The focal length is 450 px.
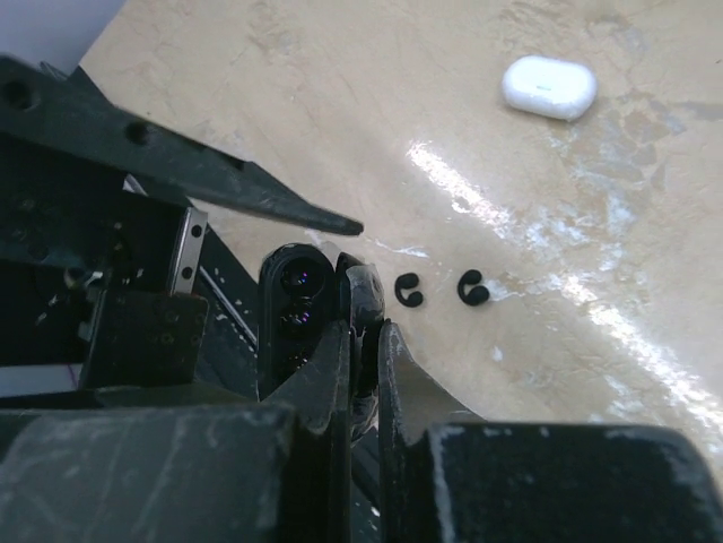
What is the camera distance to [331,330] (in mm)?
132

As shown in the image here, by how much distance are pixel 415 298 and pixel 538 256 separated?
9.6cm

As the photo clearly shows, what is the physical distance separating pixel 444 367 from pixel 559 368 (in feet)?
0.266

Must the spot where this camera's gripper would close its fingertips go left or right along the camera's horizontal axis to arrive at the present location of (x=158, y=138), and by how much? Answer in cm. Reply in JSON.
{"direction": "left", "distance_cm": 7.0}

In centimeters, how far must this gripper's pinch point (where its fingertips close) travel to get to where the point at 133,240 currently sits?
10.7

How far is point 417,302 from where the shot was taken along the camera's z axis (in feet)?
1.131

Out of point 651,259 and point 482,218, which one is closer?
point 651,259

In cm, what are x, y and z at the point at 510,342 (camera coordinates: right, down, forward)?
(10.1, 4.6, 32.3)

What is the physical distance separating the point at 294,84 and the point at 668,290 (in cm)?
35.7

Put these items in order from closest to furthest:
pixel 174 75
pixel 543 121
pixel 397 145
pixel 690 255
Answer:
1. pixel 690 255
2. pixel 543 121
3. pixel 397 145
4. pixel 174 75

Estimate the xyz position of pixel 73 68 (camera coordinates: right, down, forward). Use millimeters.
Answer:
(-384, -272, 568)

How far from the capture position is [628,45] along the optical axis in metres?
0.324

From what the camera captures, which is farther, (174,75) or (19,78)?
(174,75)

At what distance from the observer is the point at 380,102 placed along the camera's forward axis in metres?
0.388

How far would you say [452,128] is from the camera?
0.362 meters

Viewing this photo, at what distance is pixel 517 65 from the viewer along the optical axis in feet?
1.074

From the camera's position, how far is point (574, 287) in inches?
12.33

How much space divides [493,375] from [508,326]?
3.7cm

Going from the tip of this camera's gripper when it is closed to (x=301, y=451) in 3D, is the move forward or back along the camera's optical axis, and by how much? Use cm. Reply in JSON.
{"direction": "back", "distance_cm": 10.5}

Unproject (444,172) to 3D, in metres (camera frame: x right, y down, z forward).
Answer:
(0.060, -0.085, 0.359)

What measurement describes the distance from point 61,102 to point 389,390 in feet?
0.433

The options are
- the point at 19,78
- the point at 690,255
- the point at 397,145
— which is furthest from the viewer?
the point at 397,145

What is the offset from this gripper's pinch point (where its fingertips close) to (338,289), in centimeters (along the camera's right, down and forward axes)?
(-0.9, -1.4, 0.0)

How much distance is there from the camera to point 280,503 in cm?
3.7

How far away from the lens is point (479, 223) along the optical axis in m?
0.343

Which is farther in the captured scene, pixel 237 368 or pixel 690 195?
pixel 237 368

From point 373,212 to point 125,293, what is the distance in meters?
0.232
